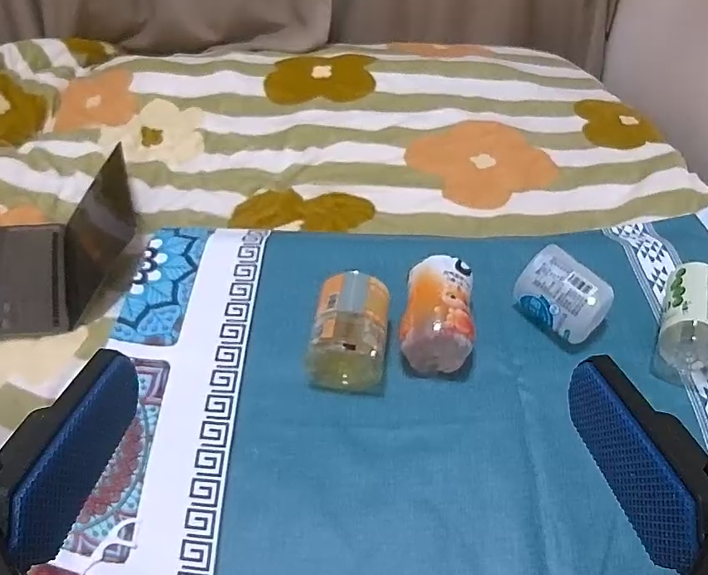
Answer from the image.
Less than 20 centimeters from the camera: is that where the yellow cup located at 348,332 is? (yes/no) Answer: No.
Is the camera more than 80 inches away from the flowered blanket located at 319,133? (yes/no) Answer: No.
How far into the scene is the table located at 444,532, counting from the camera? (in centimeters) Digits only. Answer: 33.0
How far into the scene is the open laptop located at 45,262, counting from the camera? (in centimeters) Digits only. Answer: 77.3
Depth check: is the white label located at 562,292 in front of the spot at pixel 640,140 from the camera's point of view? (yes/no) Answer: Yes.
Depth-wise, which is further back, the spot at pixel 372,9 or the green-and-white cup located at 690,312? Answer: spot at pixel 372,9
